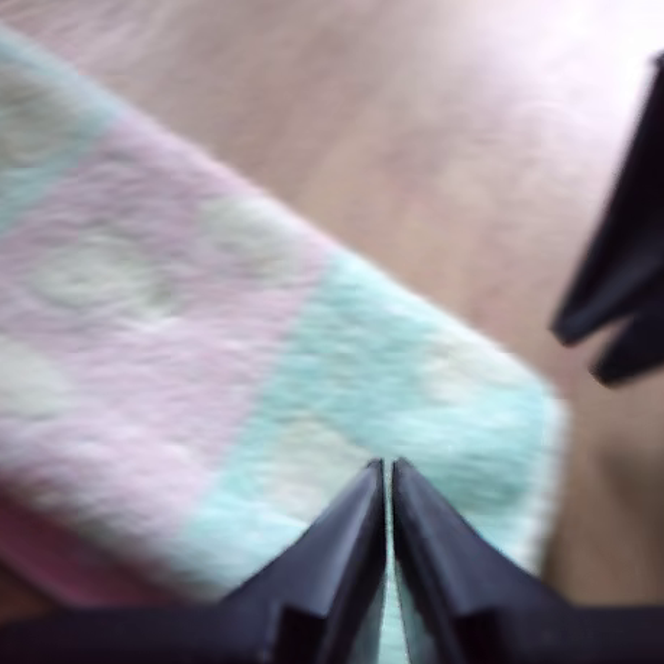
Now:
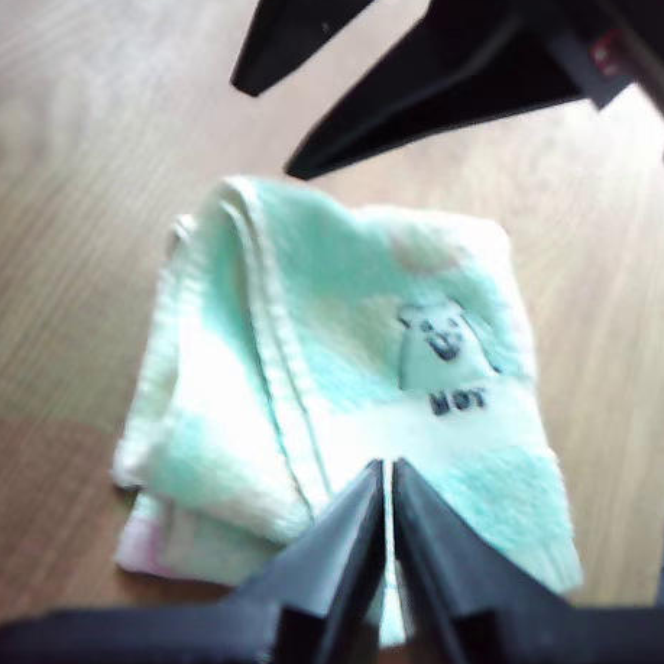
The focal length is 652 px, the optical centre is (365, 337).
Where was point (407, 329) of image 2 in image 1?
moved
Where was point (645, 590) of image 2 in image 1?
hidden
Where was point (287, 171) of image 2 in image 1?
moved
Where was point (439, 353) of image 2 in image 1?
moved
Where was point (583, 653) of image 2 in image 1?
on the gripper
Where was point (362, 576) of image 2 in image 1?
on the gripper
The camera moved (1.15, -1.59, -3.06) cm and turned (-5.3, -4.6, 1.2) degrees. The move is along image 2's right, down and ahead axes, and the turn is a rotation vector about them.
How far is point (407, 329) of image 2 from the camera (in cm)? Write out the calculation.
Same point in image 1: it moved, so can't triangulate
Estimated depth ~ 20.4 cm
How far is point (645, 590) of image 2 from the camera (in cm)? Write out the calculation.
Same point in image 1: hidden, so can't triangulate
Estimated depth ~ 23.2 cm
